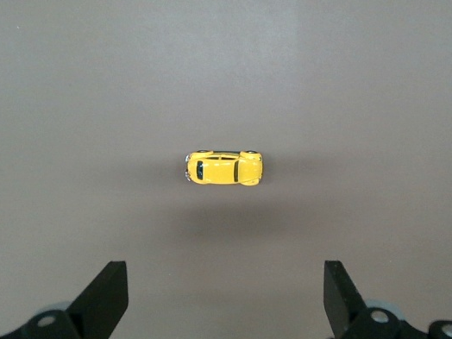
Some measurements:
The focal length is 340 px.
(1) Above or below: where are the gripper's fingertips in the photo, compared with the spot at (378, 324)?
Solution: In the photo, the gripper's fingertips are above the spot at (378, 324).
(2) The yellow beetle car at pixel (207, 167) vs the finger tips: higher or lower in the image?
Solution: In the image, the yellow beetle car at pixel (207, 167) appears higher than the finger tips.
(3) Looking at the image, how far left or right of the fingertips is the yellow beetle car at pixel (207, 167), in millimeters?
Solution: Estimate: 45 mm to the left.
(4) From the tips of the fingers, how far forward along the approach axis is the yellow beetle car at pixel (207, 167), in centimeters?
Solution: Looks like 29.2 cm.
